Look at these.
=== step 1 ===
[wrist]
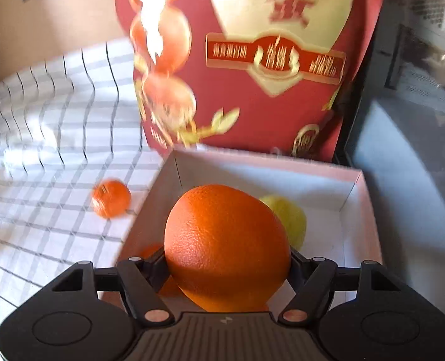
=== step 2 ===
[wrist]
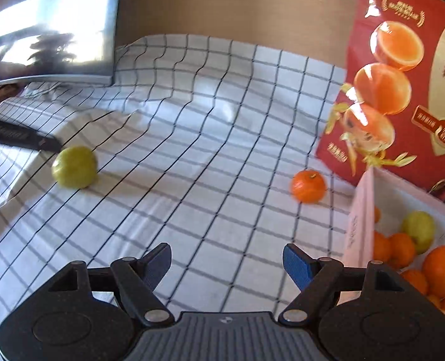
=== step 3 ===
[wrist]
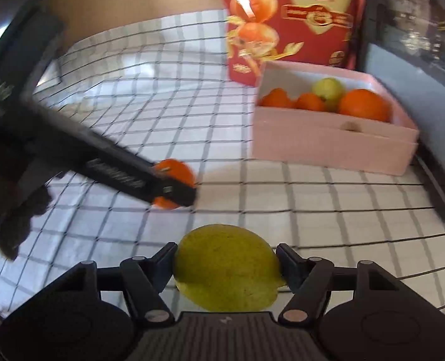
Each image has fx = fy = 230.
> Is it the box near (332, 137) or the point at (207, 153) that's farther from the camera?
The point at (207, 153).
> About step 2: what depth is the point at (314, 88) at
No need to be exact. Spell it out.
Thirty-seven centimetres.
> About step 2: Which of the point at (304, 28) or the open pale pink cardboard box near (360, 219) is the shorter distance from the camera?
The open pale pink cardboard box near (360, 219).
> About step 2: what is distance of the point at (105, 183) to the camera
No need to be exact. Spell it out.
Thirty centimetres.
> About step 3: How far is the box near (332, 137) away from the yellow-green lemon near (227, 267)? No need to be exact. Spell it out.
Nineteen centimetres.
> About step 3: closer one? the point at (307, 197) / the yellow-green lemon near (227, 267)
The yellow-green lemon near (227, 267).
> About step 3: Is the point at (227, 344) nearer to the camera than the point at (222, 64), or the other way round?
The point at (227, 344).
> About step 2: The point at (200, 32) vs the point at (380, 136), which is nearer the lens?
The point at (380, 136).
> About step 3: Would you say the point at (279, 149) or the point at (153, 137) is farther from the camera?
The point at (153, 137).
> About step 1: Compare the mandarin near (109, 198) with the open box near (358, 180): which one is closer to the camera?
The open box.
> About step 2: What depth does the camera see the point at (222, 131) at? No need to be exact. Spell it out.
Thirty-nine centimetres.
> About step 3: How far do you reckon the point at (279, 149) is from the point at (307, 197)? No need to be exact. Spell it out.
Six centimetres.
